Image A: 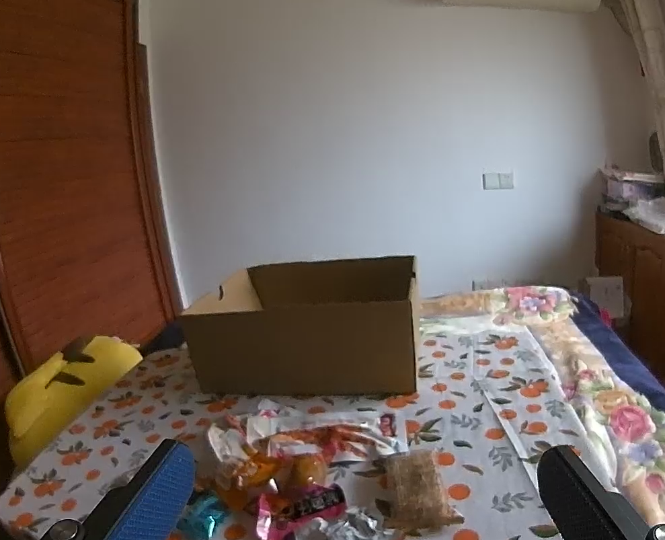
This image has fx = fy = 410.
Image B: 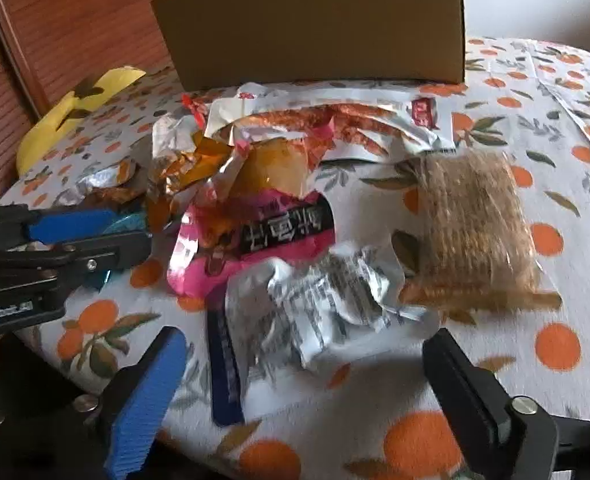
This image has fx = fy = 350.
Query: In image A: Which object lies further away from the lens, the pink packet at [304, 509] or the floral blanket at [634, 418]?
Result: The floral blanket is further.
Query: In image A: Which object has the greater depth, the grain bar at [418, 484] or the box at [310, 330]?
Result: Looks like the box.
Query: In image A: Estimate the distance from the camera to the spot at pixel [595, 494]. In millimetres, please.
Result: It's roughly 68 mm from the lens.
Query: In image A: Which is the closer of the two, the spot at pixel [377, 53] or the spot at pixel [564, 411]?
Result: The spot at pixel [564, 411] is in front.
